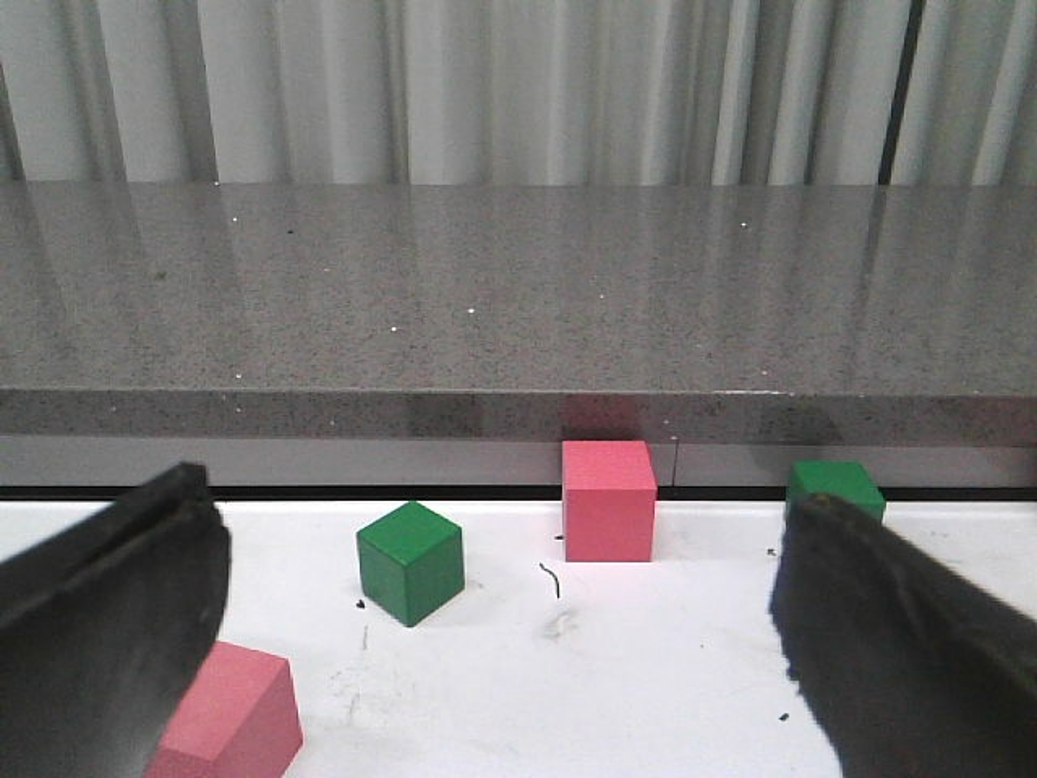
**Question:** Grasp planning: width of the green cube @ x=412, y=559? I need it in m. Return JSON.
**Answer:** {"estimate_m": 0.074}

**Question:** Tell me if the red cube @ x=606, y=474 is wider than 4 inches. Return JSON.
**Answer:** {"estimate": false}

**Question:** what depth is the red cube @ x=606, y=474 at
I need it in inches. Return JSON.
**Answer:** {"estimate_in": 20.8}

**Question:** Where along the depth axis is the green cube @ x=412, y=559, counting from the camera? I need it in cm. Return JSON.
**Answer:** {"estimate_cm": 46.9}

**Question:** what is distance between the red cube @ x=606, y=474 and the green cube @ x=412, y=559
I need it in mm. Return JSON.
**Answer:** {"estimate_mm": 141}

